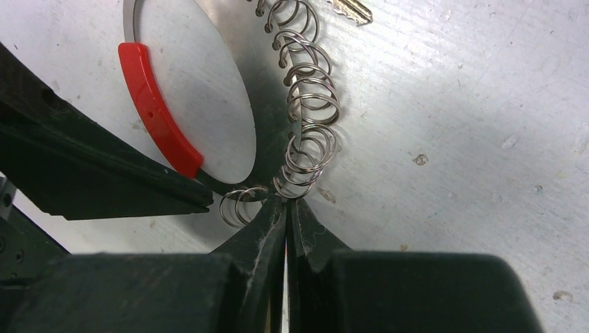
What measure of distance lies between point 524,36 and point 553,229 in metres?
0.074

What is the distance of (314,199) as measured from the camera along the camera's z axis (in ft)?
0.484

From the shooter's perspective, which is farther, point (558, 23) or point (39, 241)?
point (39, 241)

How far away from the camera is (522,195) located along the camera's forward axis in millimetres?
117

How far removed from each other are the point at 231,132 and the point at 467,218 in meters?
0.115

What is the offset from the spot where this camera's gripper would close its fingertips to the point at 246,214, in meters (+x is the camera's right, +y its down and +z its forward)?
(-0.022, 0.008, 0.014)

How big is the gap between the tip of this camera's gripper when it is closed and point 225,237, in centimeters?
4.7

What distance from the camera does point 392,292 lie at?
0.031 m

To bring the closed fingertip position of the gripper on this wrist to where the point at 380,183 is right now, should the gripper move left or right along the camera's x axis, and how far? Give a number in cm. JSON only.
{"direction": "right", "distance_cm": 4.3}

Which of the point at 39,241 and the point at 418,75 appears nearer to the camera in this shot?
the point at 418,75

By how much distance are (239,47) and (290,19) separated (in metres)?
0.028

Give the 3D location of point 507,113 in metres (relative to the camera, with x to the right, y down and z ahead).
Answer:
(0.081, -0.020, 0.113)

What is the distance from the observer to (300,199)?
0.446 ft

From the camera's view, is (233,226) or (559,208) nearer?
(559,208)

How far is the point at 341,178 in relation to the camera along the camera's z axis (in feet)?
0.461

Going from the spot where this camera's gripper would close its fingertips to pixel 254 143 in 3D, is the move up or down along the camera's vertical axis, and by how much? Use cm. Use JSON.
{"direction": "up", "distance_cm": 2.9}

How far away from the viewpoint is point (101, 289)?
1.23 inches

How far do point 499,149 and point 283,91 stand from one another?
3.64 inches

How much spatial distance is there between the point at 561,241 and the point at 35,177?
0.202m

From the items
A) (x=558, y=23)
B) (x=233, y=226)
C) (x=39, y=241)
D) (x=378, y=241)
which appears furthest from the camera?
(x=39, y=241)

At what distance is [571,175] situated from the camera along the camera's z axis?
110 mm

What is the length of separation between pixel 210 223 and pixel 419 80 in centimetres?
13.0

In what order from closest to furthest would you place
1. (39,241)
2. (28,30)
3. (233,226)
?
(233,226), (28,30), (39,241)

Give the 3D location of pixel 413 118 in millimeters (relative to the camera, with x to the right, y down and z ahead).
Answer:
(50, -19, 124)

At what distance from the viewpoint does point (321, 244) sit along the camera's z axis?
0.084 meters

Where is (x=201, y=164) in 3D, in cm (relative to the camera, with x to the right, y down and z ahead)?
(-5.0, -0.1, 16.5)

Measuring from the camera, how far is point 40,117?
3.77 inches
